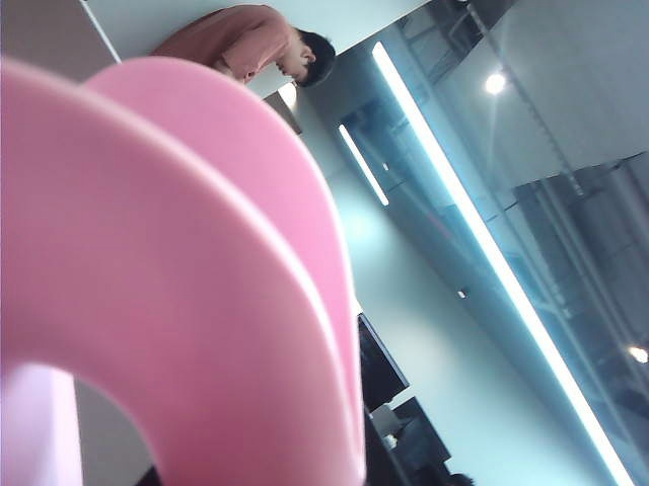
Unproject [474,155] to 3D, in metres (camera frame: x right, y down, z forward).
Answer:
(1.162, -0.697, 3.736)

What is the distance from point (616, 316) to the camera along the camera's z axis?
11.099 ft

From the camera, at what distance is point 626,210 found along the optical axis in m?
2.955

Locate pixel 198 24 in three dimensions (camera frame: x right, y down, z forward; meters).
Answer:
(-0.475, -0.780, 1.667)

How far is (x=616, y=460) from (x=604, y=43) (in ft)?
10.764

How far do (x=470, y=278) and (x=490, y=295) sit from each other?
264 millimetres

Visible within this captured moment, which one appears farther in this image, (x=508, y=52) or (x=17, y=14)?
(x=508, y=52)

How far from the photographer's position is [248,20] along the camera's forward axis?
5.499ft

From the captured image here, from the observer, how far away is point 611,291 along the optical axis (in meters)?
3.427

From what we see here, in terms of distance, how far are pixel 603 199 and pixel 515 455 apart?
8.001 ft

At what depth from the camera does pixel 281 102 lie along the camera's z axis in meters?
5.563

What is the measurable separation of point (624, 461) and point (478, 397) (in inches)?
48.12

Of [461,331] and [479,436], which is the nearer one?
[479,436]

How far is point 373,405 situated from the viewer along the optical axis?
358.8cm

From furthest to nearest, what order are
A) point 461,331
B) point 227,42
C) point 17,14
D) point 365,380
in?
point 461,331
point 365,380
point 227,42
point 17,14

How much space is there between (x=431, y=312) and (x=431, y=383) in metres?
0.729

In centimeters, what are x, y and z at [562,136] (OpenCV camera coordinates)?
(135.5, -61.6, 270.7)

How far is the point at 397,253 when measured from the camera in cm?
519.5

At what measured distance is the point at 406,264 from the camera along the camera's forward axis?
16.825 ft

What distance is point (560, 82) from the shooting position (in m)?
2.515

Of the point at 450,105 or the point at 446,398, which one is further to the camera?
the point at 446,398

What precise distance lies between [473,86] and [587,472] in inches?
136.54

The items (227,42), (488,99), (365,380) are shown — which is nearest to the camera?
(227,42)
